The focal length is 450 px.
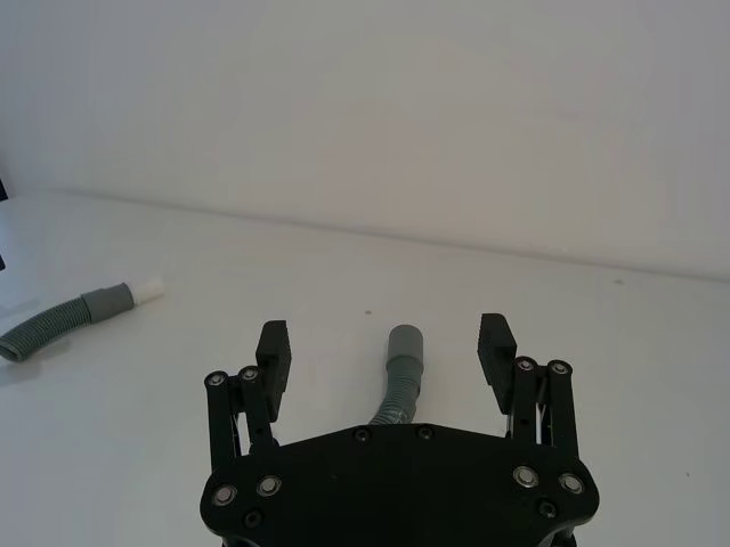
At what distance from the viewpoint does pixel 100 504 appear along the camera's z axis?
243mm

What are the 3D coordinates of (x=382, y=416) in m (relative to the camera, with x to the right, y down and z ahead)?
(0.009, 0.088, 0.274)

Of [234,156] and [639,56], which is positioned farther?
[234,156]

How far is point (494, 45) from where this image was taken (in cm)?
37.3

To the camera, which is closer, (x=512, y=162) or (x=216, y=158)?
(x=512, y=162)

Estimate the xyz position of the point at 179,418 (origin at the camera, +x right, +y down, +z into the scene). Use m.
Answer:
(-0.124, 0.096, 0.294)

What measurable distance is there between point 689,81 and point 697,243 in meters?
0.14

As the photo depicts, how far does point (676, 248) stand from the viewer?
0.40 meters

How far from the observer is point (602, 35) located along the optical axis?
1.133 feet

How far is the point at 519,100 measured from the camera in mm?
388

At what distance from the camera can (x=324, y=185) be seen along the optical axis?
0.50 meters

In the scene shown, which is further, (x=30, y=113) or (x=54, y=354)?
(x=30, y=113)

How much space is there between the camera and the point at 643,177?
1.268ft

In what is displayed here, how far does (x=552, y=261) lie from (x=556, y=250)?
0.039 feet

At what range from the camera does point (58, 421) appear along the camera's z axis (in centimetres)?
29.3

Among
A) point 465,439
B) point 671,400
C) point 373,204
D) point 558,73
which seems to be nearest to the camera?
point 465,439

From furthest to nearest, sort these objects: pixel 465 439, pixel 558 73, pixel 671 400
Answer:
pixel 558 73
pixel 671 400
pixel 465 439

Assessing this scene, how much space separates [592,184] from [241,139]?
37.0 centimetres

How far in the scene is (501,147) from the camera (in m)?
0.41

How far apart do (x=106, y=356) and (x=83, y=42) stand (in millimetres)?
386

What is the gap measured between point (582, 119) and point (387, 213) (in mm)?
209

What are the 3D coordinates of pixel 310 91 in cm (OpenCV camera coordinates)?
(-5.7, -18.3, 45.0)

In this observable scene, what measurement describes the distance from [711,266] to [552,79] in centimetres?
22.1
